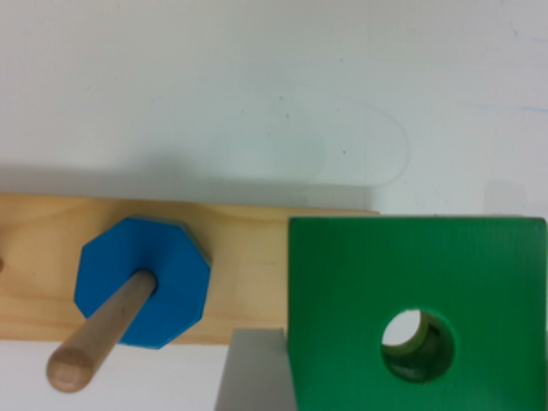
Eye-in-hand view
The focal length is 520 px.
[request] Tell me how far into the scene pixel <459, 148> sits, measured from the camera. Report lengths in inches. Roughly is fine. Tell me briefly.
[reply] Along the camera's viewing axis, pixel <459, 148> is 14in out.
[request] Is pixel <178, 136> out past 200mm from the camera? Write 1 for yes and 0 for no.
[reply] 1
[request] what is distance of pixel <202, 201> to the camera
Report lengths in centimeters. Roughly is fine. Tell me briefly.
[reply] The camera sees pixel <202, 201> at a depth of 33cm.
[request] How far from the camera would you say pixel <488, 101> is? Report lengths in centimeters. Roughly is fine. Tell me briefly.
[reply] From the lens, pixel <488, 101> is about 35cm away.
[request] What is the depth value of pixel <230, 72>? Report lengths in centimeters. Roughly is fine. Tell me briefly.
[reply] The camera sees pixel <230, 72> at a depth of 33cm.
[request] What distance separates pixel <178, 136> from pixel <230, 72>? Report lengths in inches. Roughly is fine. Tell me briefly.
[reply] Measured in 3D, the distance from pixel <178, 136> to pixel <230, 72> is 2in.
